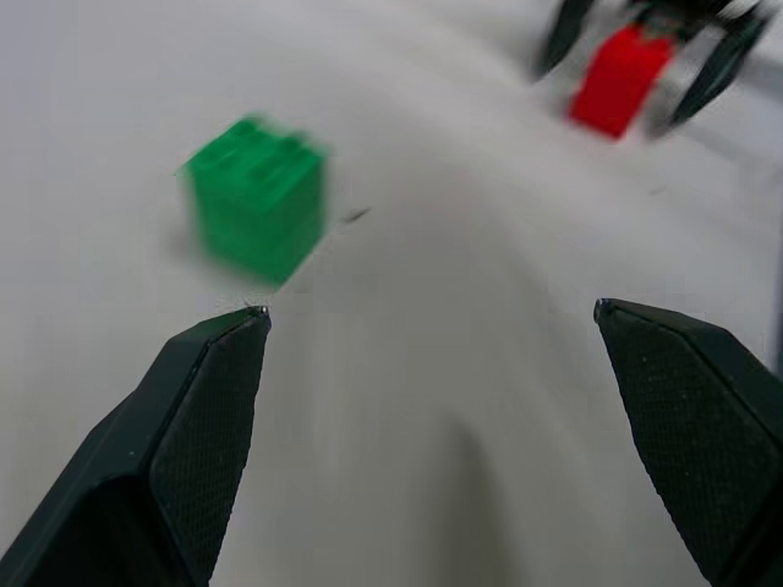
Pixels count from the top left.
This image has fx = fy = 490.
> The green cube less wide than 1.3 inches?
No.
